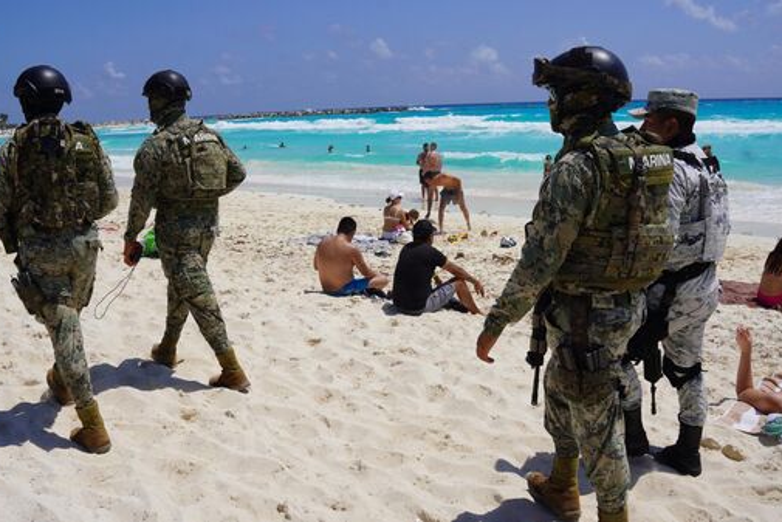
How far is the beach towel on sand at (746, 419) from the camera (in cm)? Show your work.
Edges: (723, 412), (762, 431)
True span ~ 28.8 cm
Apparent span = sqrt((762 - 723)**2 + (431 - 412)**2) = 43 px
Focal length ~ 640 px
Distance = focal length * true span / apparent span = 640 * 28.8 / 43 = 428.7 cm
